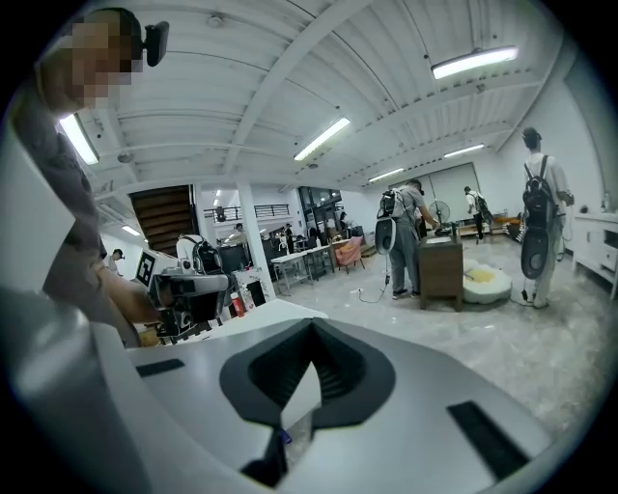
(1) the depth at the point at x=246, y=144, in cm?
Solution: 204.3 centimetres.
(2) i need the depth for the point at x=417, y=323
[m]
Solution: 1.212 metres.
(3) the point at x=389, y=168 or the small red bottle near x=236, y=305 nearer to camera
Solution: The small red bottle near x=236, y=305.
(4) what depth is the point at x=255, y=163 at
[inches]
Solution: 107.2 inches.
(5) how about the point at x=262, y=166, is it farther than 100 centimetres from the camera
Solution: Yes.
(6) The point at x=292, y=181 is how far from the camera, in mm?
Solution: 3607 millimetres.
